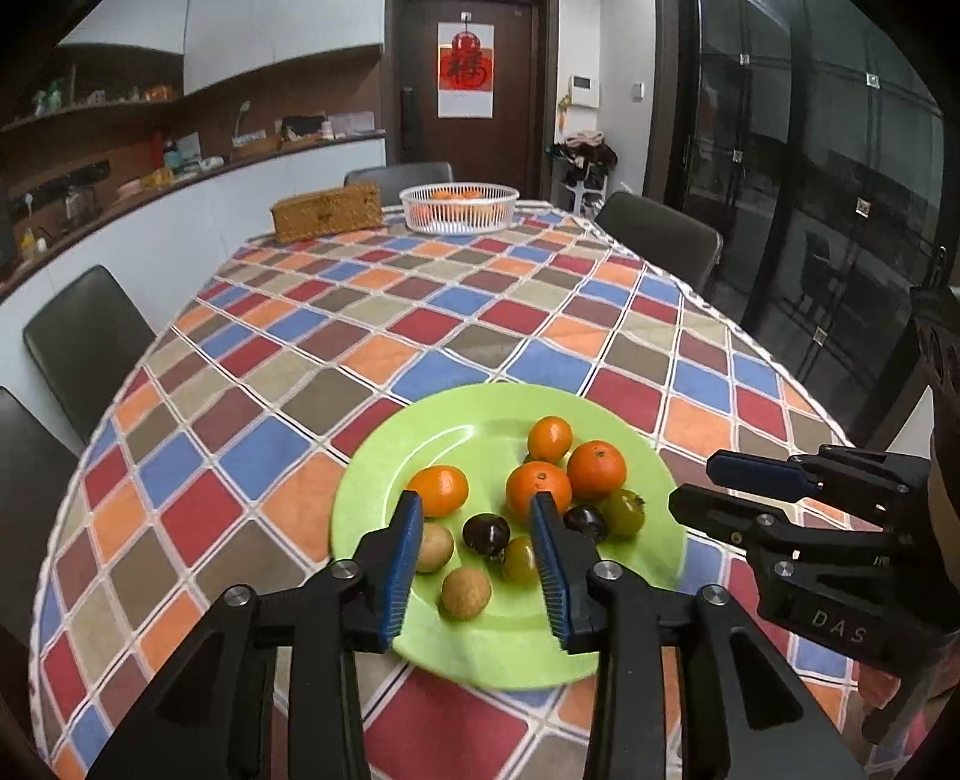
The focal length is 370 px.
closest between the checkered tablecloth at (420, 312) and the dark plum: the dark plum
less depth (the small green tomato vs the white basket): the small green tomato
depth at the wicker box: 27 inches
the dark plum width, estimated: 1 inch
